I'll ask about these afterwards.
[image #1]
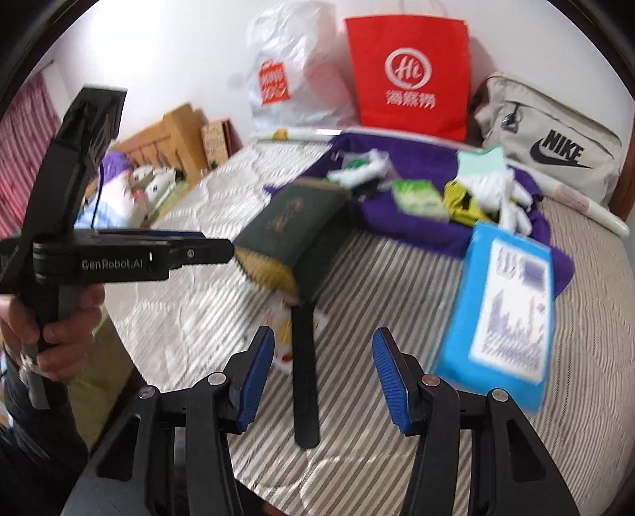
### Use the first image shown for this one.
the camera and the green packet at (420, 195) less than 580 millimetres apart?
yes

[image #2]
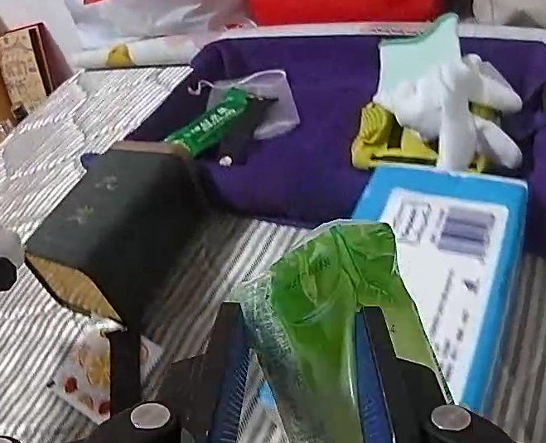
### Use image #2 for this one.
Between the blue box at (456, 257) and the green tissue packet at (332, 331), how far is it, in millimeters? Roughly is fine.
124

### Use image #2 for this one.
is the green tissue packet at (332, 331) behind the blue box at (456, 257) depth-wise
no

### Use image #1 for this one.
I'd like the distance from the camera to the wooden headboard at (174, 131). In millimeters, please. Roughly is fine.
743

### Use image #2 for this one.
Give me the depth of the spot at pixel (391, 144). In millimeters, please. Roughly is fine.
364

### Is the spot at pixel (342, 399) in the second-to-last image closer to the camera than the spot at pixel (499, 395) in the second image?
yes

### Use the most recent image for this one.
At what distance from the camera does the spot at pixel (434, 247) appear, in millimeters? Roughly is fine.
236

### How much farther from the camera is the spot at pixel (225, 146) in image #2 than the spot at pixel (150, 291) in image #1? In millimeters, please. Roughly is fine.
127

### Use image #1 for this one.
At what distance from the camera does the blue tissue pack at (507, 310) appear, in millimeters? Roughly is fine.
139

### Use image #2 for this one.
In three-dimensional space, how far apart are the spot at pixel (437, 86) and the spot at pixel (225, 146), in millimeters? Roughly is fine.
188

